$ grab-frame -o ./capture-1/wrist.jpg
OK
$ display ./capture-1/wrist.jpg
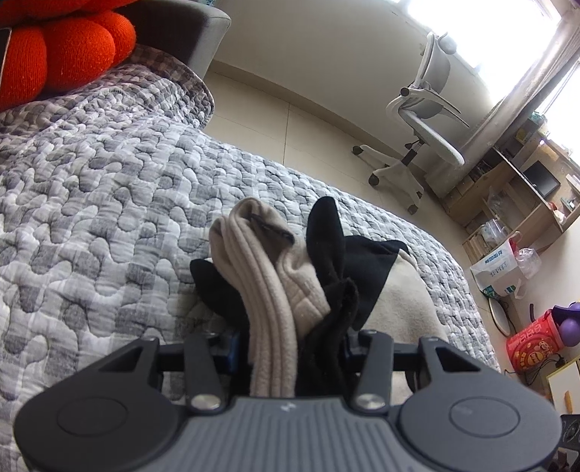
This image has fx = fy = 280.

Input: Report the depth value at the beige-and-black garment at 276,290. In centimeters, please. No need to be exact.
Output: 11
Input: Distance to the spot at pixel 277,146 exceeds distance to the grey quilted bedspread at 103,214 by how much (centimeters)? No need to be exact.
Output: 117
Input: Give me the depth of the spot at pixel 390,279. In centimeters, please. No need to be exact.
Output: 20
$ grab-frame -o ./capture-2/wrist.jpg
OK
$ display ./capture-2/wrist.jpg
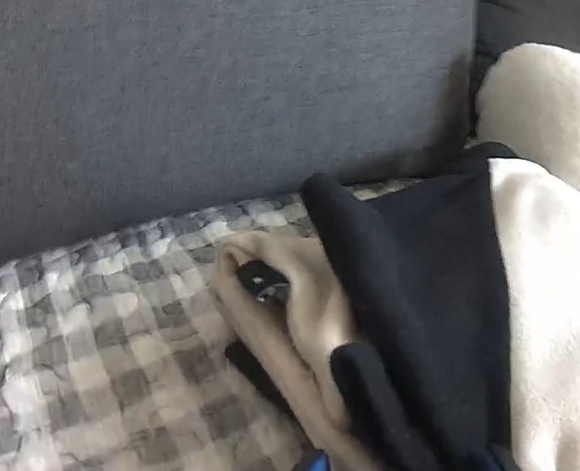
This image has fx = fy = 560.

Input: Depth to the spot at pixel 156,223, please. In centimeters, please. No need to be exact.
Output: 35
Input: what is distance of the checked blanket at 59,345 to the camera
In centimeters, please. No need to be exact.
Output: 26
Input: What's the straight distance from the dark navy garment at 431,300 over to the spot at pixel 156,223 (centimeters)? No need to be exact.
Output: 20
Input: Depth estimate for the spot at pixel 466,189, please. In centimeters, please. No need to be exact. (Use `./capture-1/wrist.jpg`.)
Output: 192
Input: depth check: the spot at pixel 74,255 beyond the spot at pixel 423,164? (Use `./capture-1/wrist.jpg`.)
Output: No.
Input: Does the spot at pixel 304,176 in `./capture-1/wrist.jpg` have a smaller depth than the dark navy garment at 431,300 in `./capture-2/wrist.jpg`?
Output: No.
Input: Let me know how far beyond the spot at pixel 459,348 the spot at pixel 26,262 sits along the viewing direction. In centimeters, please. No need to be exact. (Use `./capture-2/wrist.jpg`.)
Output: 14
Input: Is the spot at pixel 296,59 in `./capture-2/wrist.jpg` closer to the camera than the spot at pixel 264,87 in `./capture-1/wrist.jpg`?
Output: Yes.
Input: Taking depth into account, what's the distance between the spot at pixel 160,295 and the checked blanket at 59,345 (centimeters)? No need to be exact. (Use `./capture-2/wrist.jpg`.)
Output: 6
